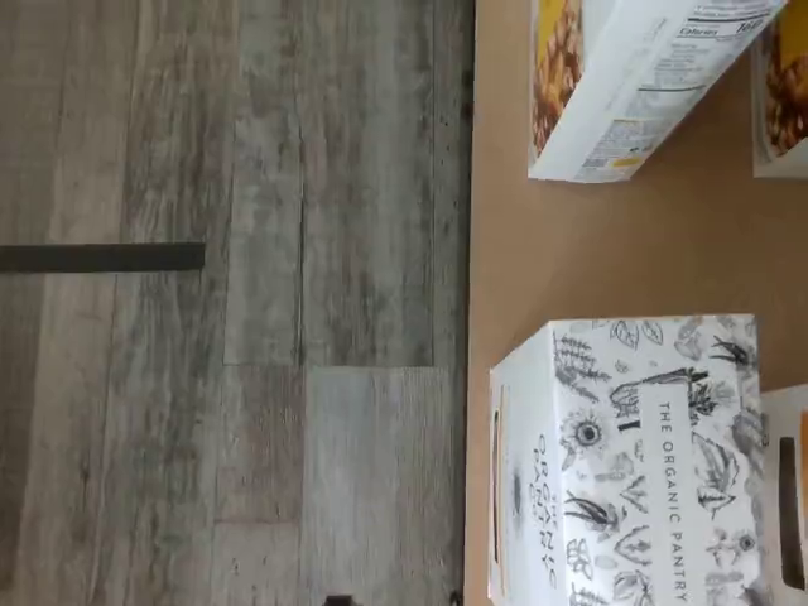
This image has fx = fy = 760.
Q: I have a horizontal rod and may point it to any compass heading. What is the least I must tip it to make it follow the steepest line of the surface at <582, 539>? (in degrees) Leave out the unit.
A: 29
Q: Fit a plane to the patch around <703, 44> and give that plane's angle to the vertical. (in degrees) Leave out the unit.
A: 1
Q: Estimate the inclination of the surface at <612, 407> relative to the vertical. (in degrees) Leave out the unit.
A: 84
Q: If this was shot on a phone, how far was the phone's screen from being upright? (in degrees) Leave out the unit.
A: 80
